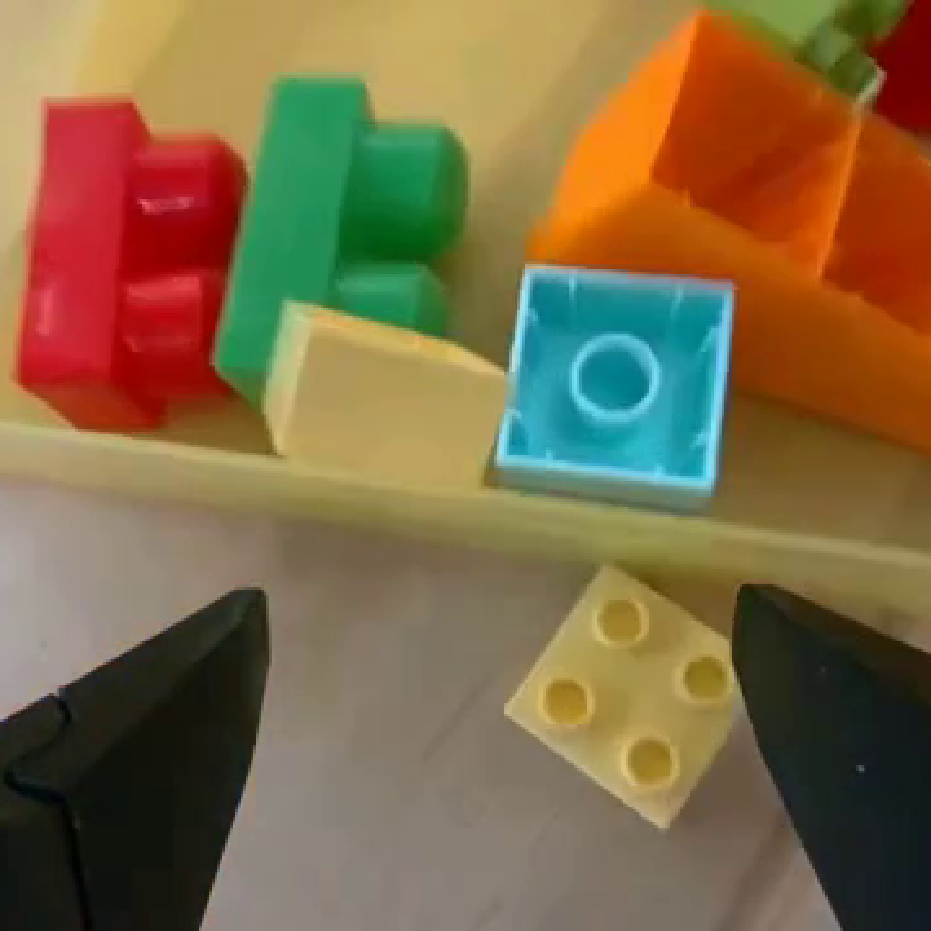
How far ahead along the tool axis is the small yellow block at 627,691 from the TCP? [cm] 2.1 cm
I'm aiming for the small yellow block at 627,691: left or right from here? right
